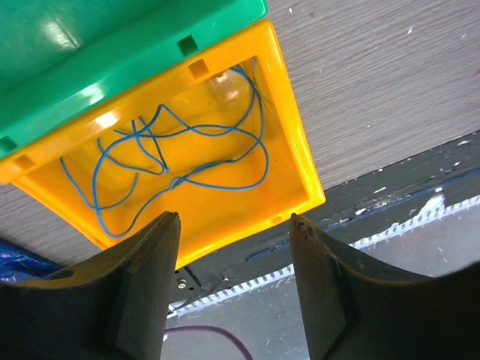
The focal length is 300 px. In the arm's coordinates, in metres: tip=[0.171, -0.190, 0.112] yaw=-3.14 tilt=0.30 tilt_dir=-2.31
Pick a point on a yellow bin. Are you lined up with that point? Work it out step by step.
Yellow bin: at (204, 93)
Where the gripper would land: (208, 130)
Gap right in the image ≈ -0.002 m
Gap up in the image ≈ 0.029 m
Image right, in the arm's axes = (cos(yaw), sin(yaw)) = (cos(-3.14), sin(-3.14)) = (-1.000, -0.002)
Image up, in the arm's axes = (-sin(yaw), cos(yaw)) = (0.002, -1.000)
Move = gap right × image right + gap up × image up = -0.002 × (-1.000, -0.002) + 0.029 × (0.002, -1.000) = (0.002, -0.029) m
Goal = tip + move = (0.171, -0.190) + (0.002, -0.029) = (0.173, -0.219) m
Distance to move = √(0.002² + (-0.029)²) = 0.029 m
Lined up (within 0.02 m)? 0.029 ≥ 0.02, so no
